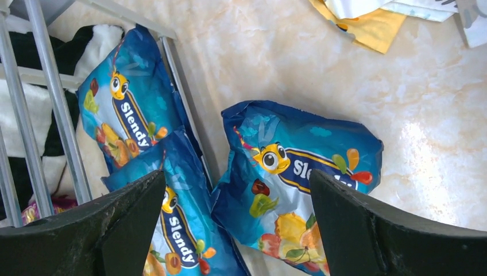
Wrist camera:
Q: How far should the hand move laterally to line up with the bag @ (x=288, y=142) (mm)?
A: right: 49
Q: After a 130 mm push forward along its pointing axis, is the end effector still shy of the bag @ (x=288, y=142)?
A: no
